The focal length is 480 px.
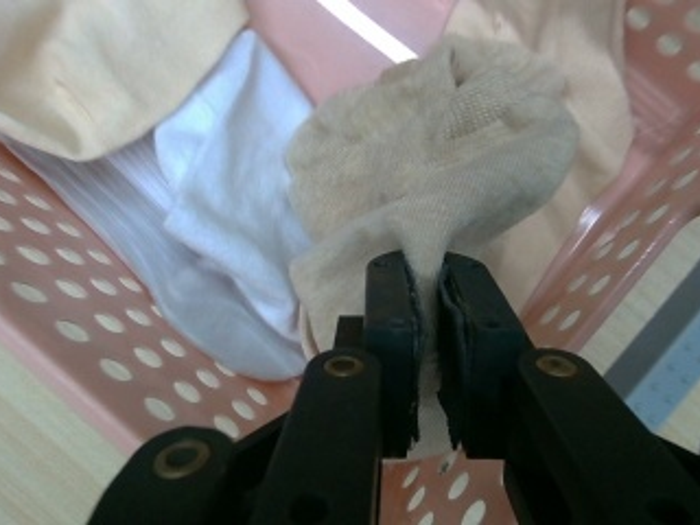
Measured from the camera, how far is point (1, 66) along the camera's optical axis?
0.167 meters

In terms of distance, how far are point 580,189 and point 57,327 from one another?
0.583ft

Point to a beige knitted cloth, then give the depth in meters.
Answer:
(442, 154), 0.145 meters

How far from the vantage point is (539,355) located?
0.073 metres

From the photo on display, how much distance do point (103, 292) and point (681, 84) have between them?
0.220 m

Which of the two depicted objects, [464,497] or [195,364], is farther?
[195,364]

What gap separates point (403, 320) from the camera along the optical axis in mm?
79

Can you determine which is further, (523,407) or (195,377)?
(195,377)

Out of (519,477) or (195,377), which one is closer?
(519,477)

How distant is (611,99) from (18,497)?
275 millimetres

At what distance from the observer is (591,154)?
17.3cm

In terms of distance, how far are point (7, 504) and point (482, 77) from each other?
9.44 inches

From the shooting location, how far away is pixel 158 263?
179 mm

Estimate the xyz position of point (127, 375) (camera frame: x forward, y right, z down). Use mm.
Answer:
(127, -57, 29)

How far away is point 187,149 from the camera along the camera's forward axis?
169 mm

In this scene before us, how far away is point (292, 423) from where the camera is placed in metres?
0.062

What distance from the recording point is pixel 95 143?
17.0 centimetres

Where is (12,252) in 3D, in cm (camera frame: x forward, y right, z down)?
(13.7, -9.3, -0.3)
